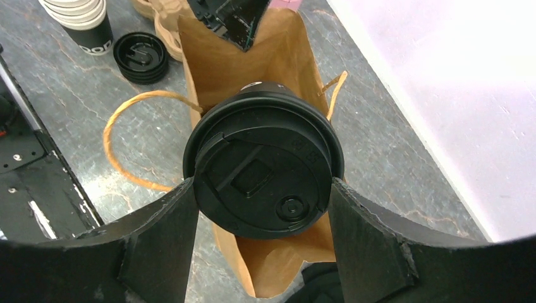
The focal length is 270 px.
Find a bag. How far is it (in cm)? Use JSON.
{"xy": [241, 71], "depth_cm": 35.2}
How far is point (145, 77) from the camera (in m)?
0.506
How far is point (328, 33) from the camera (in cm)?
70.1
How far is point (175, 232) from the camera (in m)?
0.101
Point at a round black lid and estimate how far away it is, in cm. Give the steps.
Pixel: (140, 53)
Edge pixels: (141, 32), (141, 83)
Size in the image = 83 − 32 = 51 px
Actual size ≈ 9.4 cm
Depth = focal length × actual size ÷ size in the image = 270 × 9.4 ÷ 51 = 49.8 cm
